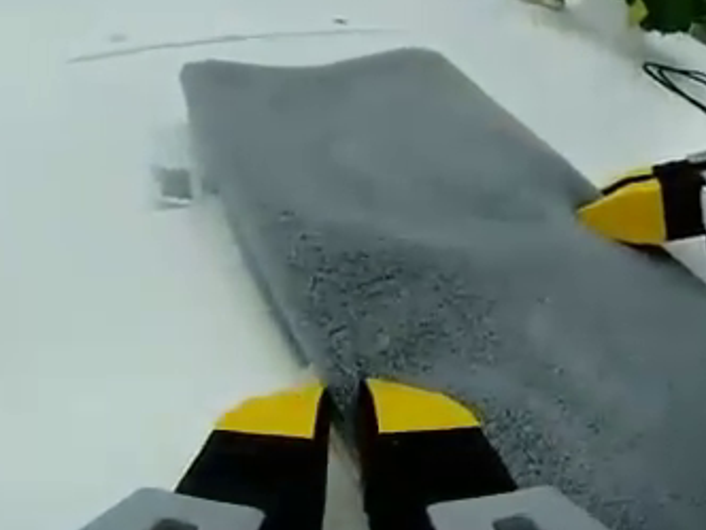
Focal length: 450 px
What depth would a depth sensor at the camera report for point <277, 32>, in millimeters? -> About 337 millimetres.
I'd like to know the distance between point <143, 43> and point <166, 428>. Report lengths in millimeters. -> About 291 millimetres.
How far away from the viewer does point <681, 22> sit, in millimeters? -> About 465 millimetres.
